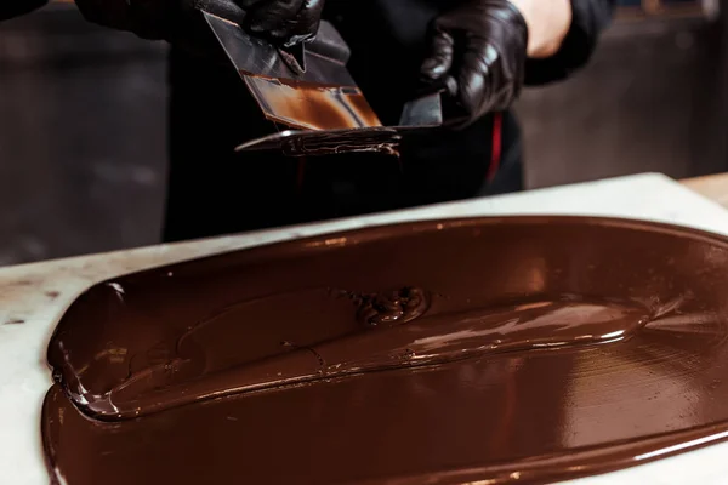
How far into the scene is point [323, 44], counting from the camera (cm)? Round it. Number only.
121
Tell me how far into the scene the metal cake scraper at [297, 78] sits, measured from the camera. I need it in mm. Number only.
1139
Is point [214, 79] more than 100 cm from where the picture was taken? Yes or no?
Yes
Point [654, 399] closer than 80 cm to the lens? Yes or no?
No
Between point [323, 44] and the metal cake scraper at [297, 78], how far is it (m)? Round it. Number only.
0.08
